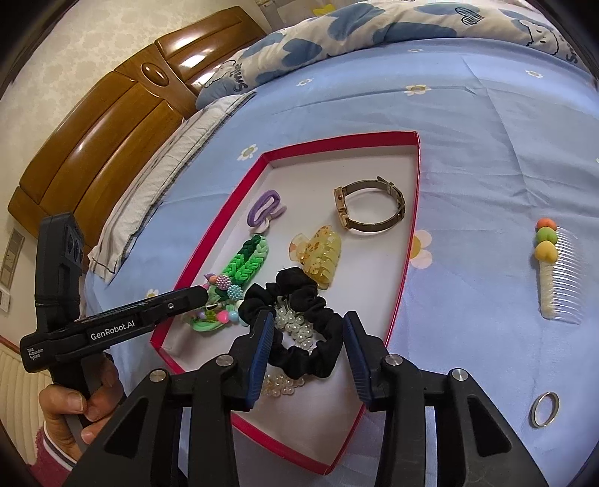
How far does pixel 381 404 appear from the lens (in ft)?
0.211

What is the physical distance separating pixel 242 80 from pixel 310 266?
885 millimetres

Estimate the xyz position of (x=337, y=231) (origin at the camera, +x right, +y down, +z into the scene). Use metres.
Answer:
(0.029, -0.023, 0.201)

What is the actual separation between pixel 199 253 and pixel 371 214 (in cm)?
18.7

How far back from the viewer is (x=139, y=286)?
327 mm

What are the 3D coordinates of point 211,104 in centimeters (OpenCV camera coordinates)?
(-32.8, -53.8, 63.4)

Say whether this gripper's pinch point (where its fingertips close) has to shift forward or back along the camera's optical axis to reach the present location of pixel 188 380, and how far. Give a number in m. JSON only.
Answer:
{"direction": "back", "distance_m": 0.063}

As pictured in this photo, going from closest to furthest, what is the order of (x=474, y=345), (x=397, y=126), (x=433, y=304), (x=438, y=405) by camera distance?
(x=438, y=405), (x=474, y=345), (x=433, y=304), (x=397, y=126)

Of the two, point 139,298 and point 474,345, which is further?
point 139,298

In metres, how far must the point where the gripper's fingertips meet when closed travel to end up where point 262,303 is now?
0.043

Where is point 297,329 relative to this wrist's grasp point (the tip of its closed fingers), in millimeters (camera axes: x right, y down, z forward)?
(-6, 11, 20)

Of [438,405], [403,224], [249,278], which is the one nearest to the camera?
[438,405]

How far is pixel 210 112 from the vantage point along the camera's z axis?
0.602 m

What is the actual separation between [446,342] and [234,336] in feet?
0.547

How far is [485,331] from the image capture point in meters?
0.106

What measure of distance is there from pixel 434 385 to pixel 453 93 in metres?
0.384

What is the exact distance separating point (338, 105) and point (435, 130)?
0.197 meters

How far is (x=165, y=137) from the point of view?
2.603 feet

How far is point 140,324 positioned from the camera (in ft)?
0.367

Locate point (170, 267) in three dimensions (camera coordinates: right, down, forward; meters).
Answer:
(-0.200, 0.015, 0.303)

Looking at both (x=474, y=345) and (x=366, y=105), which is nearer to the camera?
(x=474, y=345)

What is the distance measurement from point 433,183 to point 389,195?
0.045 metres

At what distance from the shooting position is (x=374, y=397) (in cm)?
6.4

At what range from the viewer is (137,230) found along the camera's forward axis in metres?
0.472

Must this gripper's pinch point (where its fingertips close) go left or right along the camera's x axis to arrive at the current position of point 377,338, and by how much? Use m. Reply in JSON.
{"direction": "right", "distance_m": 0.032}

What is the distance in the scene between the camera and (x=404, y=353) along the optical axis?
0.413 feet

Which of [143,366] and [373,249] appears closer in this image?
[373,249]
